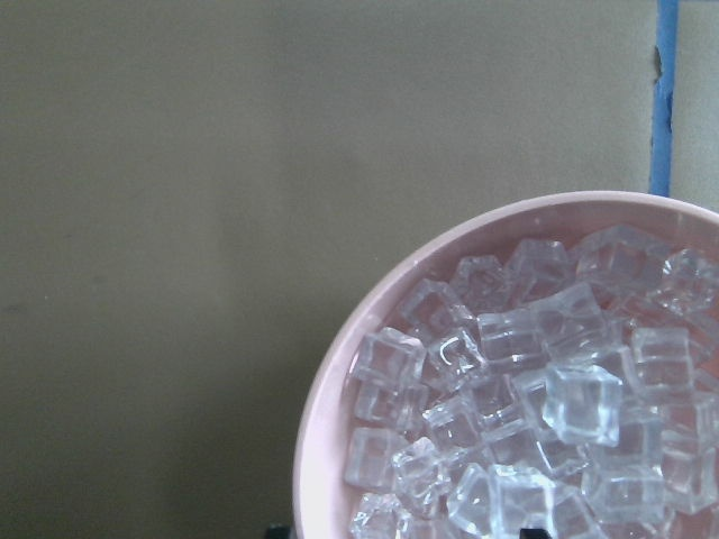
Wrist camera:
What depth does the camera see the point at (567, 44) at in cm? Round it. 27 cm
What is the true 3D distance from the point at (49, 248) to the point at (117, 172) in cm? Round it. 6 cm
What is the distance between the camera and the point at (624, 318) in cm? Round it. 22 cm
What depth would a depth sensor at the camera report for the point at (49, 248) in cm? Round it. 28 cm
